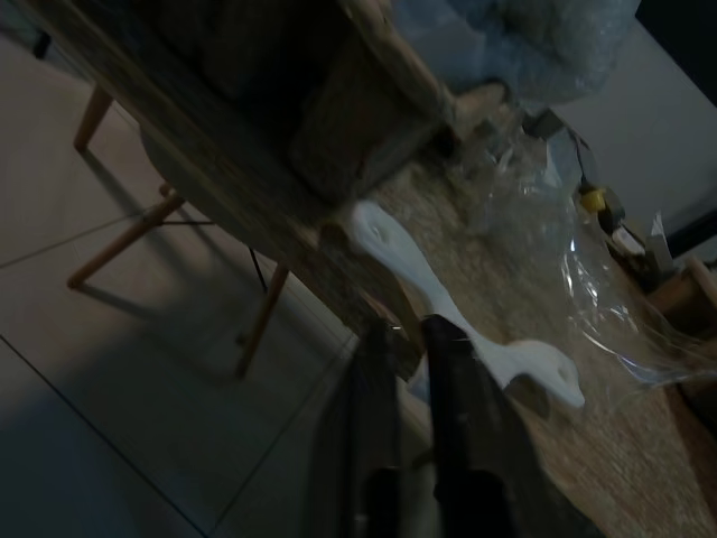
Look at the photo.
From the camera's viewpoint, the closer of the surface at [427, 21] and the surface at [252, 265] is the surface at [427, 21].
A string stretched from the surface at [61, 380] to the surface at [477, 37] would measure 34 inches.
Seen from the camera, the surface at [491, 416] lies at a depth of 3 inches.
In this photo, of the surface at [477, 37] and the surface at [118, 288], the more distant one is the surface at [118, 288].
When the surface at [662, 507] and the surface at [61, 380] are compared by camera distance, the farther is the surface at [61, 380].
